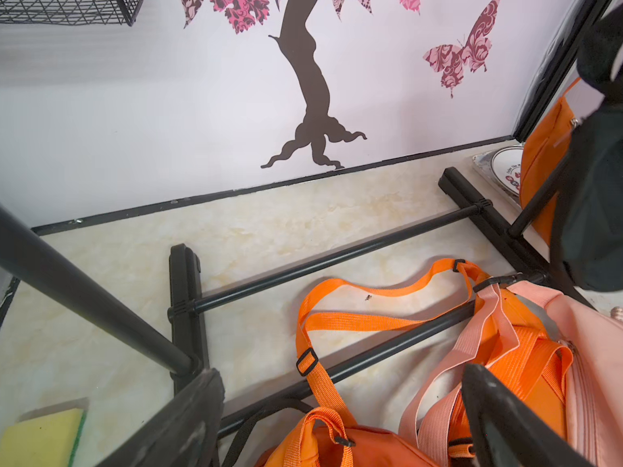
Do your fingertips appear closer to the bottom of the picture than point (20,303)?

yes

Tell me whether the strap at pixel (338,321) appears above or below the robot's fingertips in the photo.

above

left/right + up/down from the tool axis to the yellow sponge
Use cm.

left 33.2 cm, then down 24.4 cm

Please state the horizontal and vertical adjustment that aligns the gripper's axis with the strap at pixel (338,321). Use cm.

left 0.2 cm, then down 20.6 cm

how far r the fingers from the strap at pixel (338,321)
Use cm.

31.8 cm

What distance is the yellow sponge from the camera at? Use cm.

29.7 cm

